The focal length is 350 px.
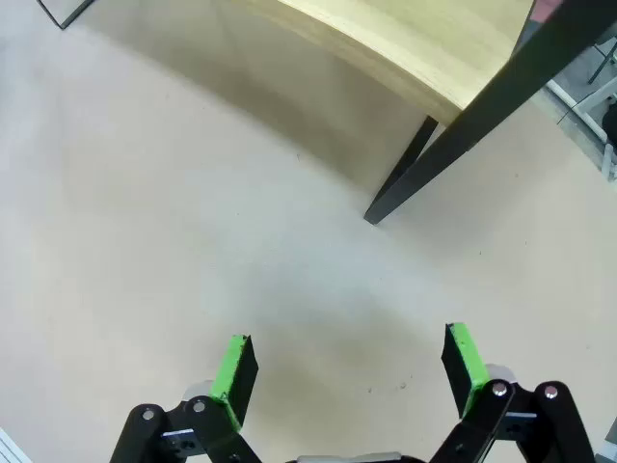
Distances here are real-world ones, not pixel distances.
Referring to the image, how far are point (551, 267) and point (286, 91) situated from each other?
26.8cm

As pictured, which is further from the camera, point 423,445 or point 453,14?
point 423,445

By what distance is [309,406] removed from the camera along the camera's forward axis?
233 mm

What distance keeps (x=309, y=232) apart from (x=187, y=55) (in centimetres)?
18.8

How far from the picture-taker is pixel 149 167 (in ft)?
0.82

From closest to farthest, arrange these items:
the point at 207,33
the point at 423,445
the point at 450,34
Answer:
the point at 450,34
the point at 423,445
the point at 207,33

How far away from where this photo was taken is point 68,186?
248mm

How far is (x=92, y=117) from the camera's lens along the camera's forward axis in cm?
25.6

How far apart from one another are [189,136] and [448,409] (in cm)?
29.2

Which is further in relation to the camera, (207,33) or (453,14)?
(207,33)

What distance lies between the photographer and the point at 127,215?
0.25 meters

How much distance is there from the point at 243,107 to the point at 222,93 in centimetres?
2.3

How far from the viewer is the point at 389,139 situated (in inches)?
10.16

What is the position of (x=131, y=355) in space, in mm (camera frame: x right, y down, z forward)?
(-128, 86, 234)

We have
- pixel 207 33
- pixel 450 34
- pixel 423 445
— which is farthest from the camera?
pixel 207 33

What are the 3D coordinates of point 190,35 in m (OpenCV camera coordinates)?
(-0.100, -0.184, 0.267)

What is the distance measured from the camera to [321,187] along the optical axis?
0.25 metres

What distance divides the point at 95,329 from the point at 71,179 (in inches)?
4.94

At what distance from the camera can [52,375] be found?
0.748 ft

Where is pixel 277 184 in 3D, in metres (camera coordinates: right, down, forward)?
(-0.018, -0.040, 0.252)

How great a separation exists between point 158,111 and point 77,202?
0.10m

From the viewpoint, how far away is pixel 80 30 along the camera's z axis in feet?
0.88

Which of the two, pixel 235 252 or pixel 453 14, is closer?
pixel 453 14
